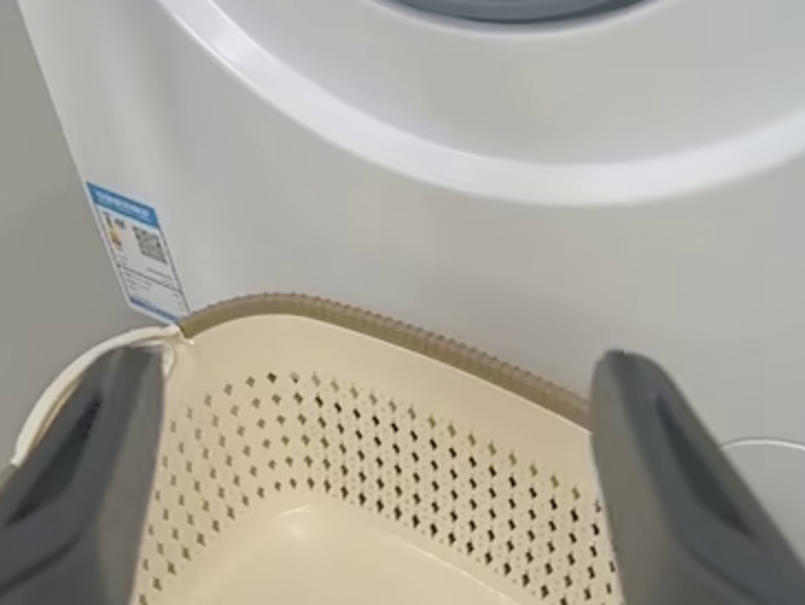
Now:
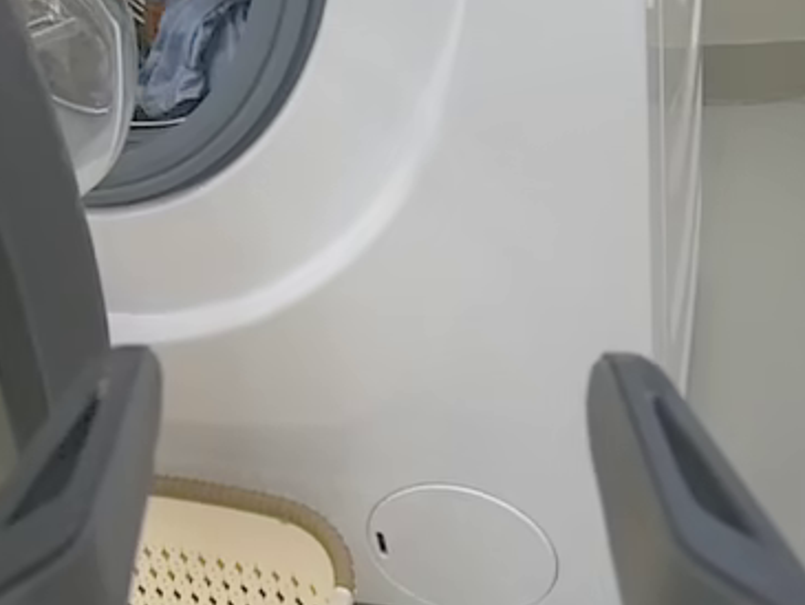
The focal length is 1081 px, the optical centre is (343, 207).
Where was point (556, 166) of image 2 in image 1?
out of view
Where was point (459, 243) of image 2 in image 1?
out of view
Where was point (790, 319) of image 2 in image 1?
out of view
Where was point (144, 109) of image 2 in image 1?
out of view
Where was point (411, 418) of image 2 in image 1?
out of view
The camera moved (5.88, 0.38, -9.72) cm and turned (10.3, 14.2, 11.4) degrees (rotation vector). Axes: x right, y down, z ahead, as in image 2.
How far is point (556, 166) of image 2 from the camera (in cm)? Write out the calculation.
Match in image 1: out of view, so can't triangulate
Depth ≈ 45.0 cm
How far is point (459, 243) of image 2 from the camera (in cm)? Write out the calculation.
Match in image 1: out of view, so can't triangulate
Depth ≈ 48.3 cm
